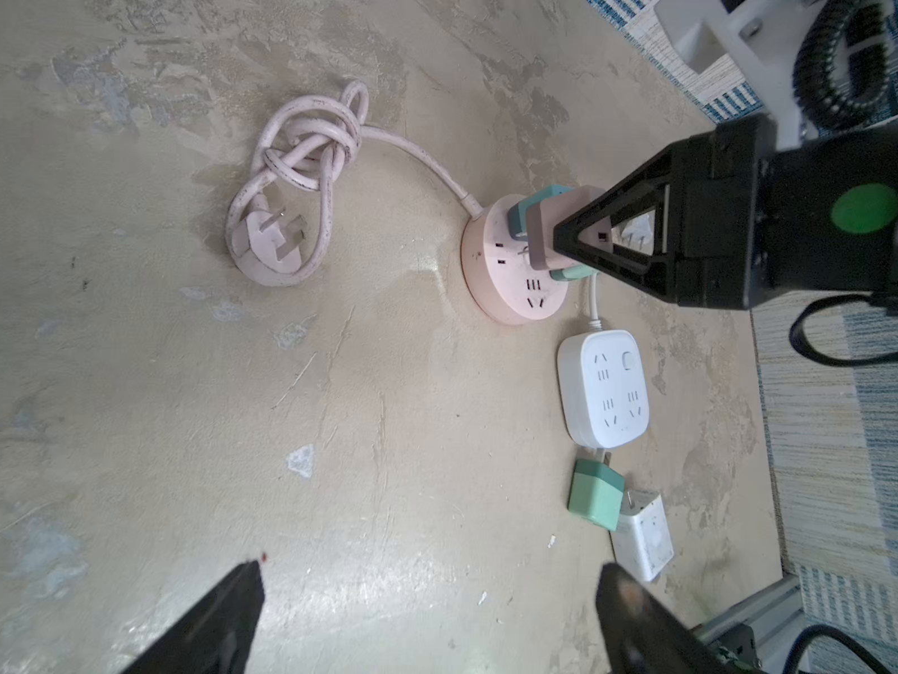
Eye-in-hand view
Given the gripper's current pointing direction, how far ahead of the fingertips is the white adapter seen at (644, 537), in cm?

15.9 centimetres

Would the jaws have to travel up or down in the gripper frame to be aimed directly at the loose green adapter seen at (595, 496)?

Down

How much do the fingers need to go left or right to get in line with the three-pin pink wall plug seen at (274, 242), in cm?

Left by 8.1 centimetres

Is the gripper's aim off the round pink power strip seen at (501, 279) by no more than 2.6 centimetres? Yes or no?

No

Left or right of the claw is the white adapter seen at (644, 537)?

Right

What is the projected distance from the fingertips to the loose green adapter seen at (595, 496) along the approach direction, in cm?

16.4 centimetres

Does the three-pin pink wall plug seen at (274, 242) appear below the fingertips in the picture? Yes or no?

No

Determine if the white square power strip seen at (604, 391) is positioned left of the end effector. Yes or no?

No

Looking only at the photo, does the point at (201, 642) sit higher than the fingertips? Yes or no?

No

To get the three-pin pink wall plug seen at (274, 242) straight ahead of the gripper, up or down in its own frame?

Up

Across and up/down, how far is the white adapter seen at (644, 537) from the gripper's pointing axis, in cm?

Right by 19.6 centimetres, down by 22.3 centimetres

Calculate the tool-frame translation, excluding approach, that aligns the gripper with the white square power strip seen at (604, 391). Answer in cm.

Right by 16.1 centimetres, down by 11.4 centimetres

